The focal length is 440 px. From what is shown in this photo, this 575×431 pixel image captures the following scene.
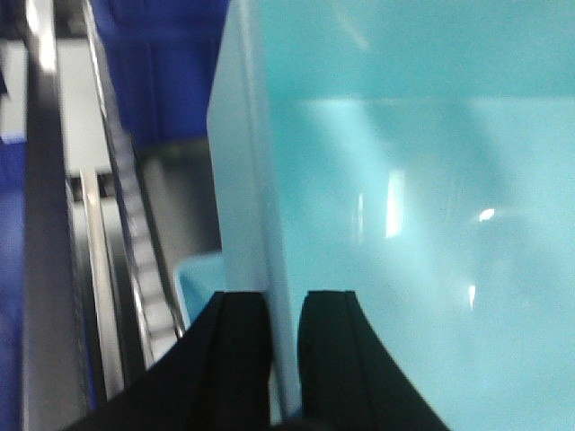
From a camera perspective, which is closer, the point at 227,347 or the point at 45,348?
the point at 227,347

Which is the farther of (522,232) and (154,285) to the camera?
(154,285)

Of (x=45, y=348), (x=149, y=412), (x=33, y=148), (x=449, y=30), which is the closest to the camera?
(x=149, y=412)

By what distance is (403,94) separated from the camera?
243 mm

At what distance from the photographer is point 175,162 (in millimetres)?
569

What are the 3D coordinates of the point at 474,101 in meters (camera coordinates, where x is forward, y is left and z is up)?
(0.254, -0.112, 0.054)

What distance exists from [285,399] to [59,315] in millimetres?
354

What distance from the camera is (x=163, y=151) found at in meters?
0.576

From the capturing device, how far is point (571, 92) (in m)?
0.261

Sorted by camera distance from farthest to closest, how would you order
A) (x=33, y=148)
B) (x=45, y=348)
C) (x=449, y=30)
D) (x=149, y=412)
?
(x=33, y=148) > (x=45, y=348) > (x=449, y=30) > (x=149, y=412)

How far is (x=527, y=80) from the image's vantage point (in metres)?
0.250

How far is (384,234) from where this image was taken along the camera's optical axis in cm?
21.9

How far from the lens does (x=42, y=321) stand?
380mm

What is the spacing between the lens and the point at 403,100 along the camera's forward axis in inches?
9.68

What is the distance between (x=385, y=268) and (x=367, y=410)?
0.150 metres

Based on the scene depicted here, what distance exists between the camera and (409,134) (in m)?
0.242

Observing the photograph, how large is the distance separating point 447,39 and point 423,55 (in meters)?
0.013

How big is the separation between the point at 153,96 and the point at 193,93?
4.7cm

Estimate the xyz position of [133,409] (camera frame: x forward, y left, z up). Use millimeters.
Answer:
(68, 22, -32)

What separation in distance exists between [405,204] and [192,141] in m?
0.407

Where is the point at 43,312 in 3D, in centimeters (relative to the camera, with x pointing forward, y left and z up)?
(38.6, 20.1, -10.1)

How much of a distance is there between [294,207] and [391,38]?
90 millimetres

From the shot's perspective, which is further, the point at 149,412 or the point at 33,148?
the point at 33,148
